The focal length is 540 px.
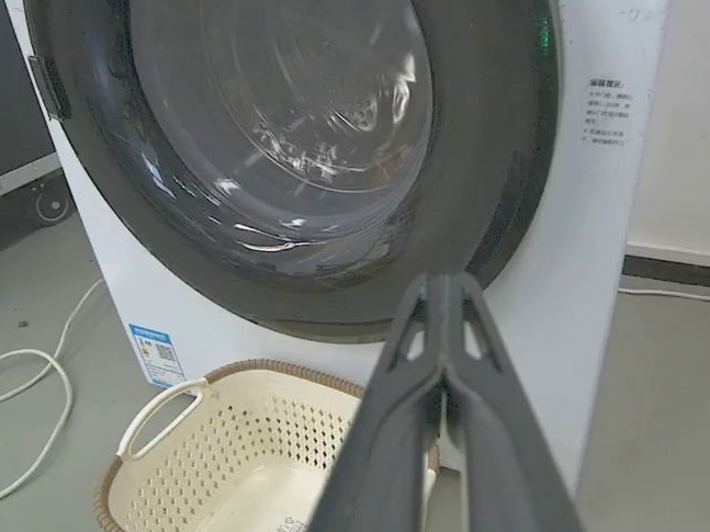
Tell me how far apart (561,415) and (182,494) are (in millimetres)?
428

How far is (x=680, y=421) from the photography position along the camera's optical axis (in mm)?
687

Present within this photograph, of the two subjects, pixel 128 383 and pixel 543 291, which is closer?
pixel 543 291

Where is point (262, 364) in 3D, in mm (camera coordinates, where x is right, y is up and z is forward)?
(-106, -116, 657)

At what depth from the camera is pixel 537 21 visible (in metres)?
0.31

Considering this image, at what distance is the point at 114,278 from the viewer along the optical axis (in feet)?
2.38

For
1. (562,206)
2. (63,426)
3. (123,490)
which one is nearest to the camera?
(562,206)

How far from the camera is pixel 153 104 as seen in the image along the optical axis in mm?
556

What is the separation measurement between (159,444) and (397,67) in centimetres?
45.9

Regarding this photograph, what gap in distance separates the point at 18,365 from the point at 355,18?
849 mm

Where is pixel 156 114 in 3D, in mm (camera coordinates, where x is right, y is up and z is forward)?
(-193, 150, 559)

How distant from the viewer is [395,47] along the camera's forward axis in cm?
43.2

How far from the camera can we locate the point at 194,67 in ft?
1.75

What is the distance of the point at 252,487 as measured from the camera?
690mm

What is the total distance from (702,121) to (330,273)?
68.1cm

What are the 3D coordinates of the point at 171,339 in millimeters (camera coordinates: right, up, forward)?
(-237, -96, 747)

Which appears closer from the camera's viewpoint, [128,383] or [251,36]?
[251,36]

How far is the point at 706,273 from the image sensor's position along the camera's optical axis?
2.931 feet

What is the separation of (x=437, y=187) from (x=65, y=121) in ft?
1.28

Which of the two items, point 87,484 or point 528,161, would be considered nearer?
point 528,161

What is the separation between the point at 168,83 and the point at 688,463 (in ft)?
2.45

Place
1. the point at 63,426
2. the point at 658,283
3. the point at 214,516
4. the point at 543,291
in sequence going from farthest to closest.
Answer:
the point at 658,283, the point at 63,426, the point at 214,516, the point at 543,291

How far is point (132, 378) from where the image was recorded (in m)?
0.90
